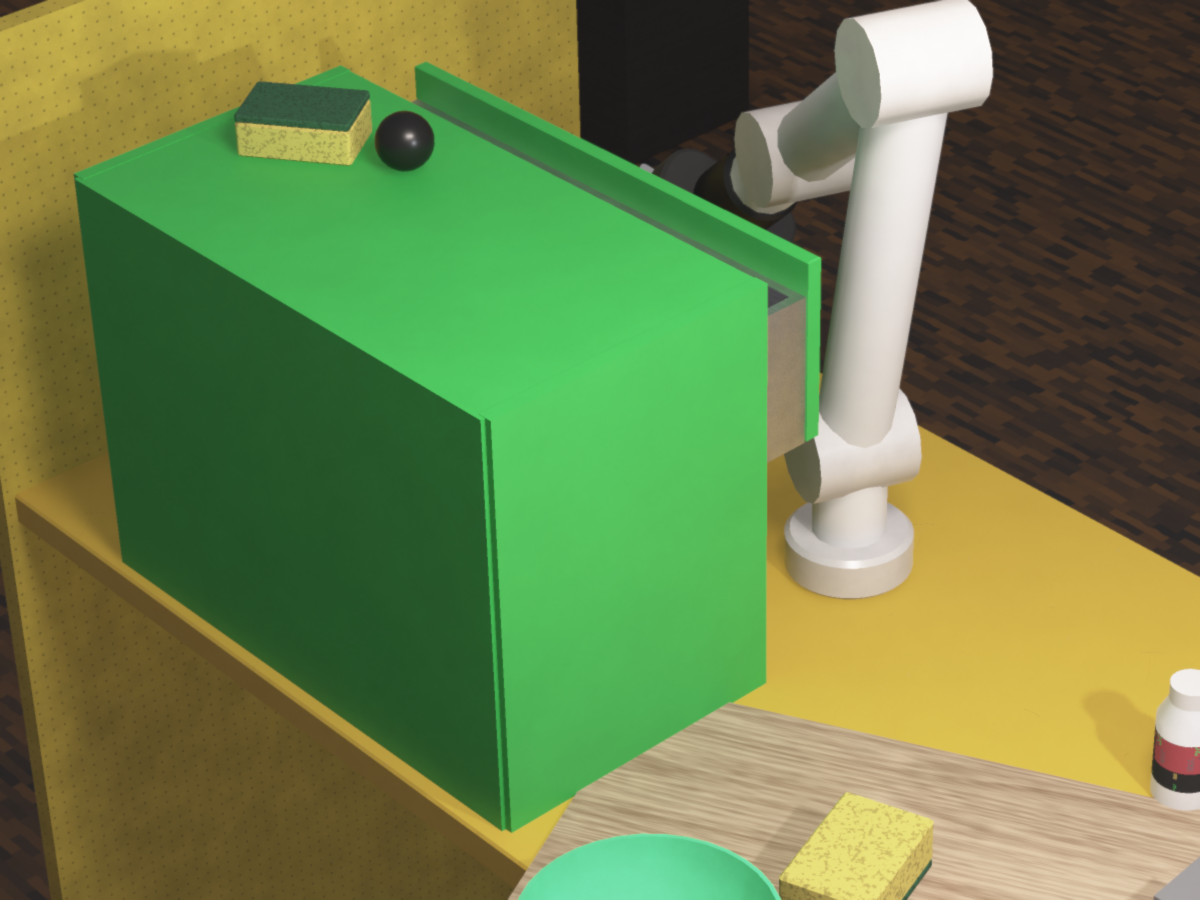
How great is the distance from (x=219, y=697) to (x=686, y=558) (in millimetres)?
731

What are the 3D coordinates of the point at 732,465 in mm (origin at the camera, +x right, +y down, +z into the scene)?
(90, 11, 2281)

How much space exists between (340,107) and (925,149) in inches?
17.03

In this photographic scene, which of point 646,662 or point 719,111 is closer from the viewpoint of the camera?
point 646,662

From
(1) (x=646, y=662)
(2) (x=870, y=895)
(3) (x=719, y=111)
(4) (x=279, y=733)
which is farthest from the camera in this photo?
(3) (x=719, y=111)

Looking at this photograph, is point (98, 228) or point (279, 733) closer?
point (98, 228)

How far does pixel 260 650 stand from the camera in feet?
8.015

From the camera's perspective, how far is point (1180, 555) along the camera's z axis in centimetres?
394.4

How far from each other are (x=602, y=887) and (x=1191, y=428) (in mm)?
2142

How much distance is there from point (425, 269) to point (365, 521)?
0.175 metres

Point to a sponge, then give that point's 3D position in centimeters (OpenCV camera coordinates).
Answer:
(303, 123), at (-21.0, -23.2, 237.0)

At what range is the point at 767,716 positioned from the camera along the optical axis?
93.46 inches

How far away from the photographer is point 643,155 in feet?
15.713

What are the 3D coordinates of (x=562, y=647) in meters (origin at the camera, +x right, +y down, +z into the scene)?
(-0.025, 0.132, 2.234)

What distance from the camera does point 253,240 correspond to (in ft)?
7.532

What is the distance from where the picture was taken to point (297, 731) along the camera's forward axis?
9.764 ft

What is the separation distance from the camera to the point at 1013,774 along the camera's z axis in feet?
7.587

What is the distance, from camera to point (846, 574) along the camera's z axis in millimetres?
2478
